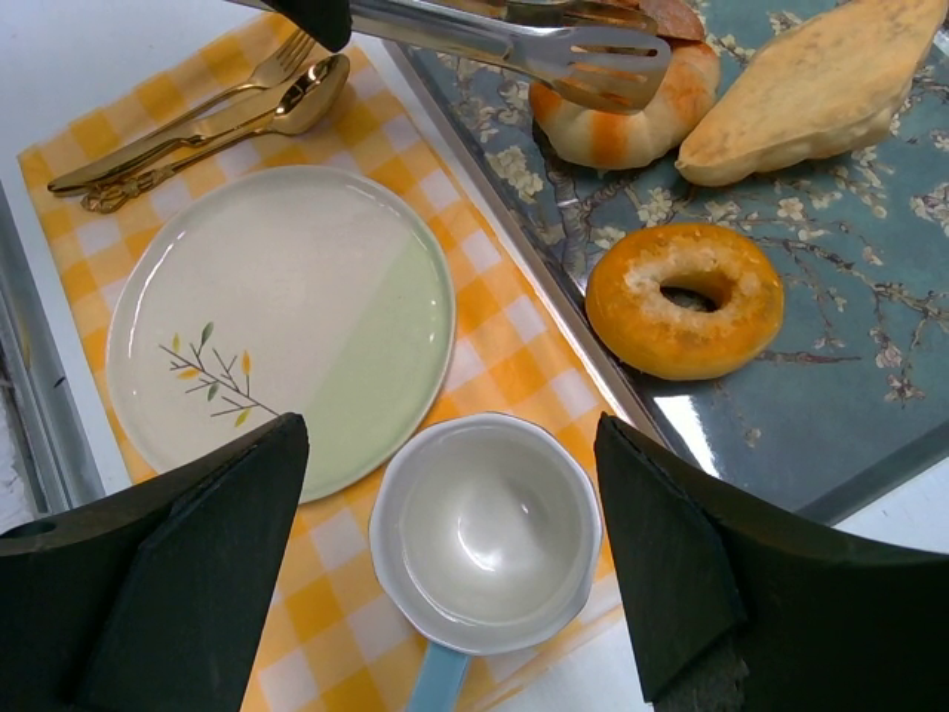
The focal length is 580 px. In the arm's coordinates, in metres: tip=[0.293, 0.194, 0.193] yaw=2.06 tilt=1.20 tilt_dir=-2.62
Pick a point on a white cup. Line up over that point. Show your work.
White cup: pixel (485, 534)
Going straight down, the gripper lands at: (476, 469)
Gap right in the picture ≈ 0.002 m
Gap up in the picture ≈ -0.024 m
Picture right, in the arm's axes = (cos(yaw), sin(yaw)) = (cos(2.06), sin(2.06)) = (-0.470, 0.883)
Picture up, in the arm's axes = (-sin(yaw), cos(yaw)) = (-0.883, -0.470)
Move = gap right · picture right + gap up · picture up = 0.002 · (-0.470, 0.883) + (-0.024) · (-0.883, -0.470) = (0.020, 0.013) m
Target = tip + move = (0.293, 0.194) + (0.020, 0.013) = (0.313, 0.207) m
Length of the move = √(0.020² + 0.013²) = 0.024 m
Lined up before moving (within 0.02 m)? 0.024 ≥ 0.02, so no
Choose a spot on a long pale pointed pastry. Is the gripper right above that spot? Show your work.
Long pale pointed pastry: pixel (808, 89)
Going straight down, the gripper lands at: (476, 469)
Gap right in the picture ≈ 0.169 m
Gap up in the picture ≈ 0.200 m
Picture right, in the arm's axes = (cos(yaw), sin(yaw)) = (cos(2.06), sin(2.06)) = (-0.470, 0.883)
Picture up, in the arm's axes = (-sin(yaw), cos(yaw)) = (-0.883, -0.470)
Move = gap right · picture right + gap up · picture up = 0.169 · (-0.470, 0.883) + 0.200 · (-0.883, -0.470) = (-0.256, 0.055) m
Target = tip + move = (0.293, 0.194) + (-0.256, 0.055) = (0.037, 0.249) m
Length of the move = √((-0.256)² + 0.055²) = 0.262 m
Lined up (within 0.02 m)? 0.262 ≥ 0.02, so no
